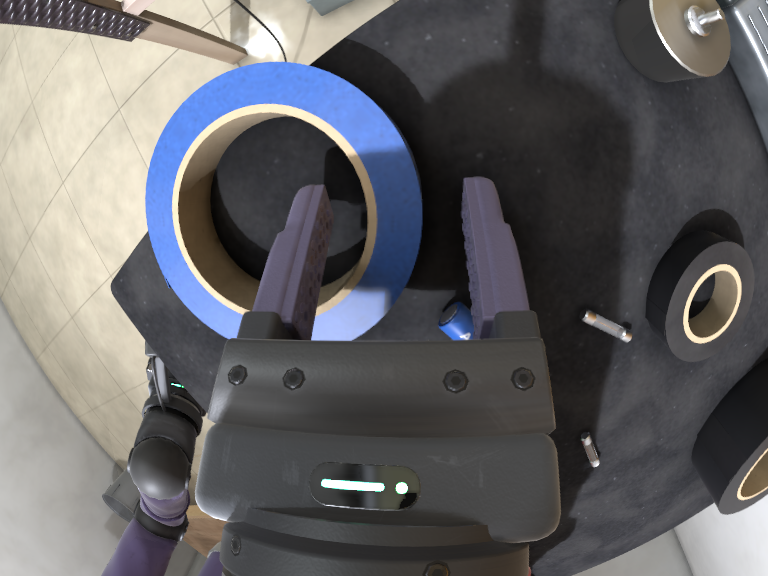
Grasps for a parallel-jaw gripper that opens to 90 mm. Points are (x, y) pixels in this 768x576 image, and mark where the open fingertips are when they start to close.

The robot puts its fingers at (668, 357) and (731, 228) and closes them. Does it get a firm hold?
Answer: Yes

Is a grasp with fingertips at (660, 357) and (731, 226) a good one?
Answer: Yes

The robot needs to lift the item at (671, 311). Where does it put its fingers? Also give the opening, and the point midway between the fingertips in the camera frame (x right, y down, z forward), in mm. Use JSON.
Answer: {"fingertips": [[654, 361], [733, 219]], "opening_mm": 84, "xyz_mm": [155, 2, 135]}

